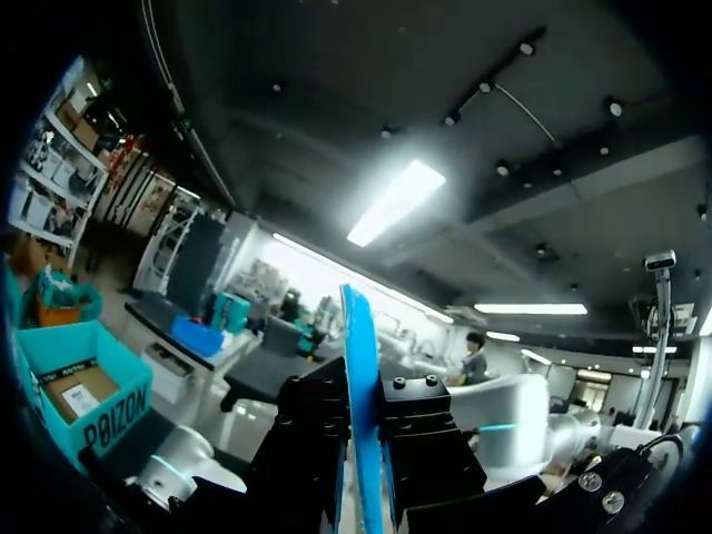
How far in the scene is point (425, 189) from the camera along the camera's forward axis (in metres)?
1.936

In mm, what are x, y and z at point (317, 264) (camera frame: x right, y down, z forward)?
(-960, -202, 4970)

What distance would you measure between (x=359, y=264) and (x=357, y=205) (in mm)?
1736

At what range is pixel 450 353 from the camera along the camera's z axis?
17.248 ft

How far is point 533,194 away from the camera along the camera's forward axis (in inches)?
62.99

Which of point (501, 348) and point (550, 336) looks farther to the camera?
point (501, 348)

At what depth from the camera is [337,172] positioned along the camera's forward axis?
2879 millimetres

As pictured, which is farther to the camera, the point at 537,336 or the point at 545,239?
the point at 537,336

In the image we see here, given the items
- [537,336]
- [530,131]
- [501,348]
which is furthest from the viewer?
[501,348]

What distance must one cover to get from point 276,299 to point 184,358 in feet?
11.333

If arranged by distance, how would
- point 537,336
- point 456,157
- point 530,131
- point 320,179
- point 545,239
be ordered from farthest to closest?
point 537,336, point 320,179, point 545,239, point 456,157, point 530,131

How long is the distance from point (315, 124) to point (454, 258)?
9.391ft

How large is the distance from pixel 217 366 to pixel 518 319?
5642 millimetres

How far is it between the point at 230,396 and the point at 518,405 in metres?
1.323

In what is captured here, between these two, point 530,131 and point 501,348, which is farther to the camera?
point 501,348

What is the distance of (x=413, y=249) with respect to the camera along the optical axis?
140.30 inches

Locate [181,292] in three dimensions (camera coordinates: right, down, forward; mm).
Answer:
(-1565, 159, 1594)

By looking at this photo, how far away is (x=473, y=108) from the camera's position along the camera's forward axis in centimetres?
138.1

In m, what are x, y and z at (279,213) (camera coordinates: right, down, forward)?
(-1.739, -1.274, 4.622)

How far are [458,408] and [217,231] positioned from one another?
2.134m

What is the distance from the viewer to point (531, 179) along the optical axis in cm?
162.1

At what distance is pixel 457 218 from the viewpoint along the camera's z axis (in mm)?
2716

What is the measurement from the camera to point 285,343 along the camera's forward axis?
226.5 centimetres
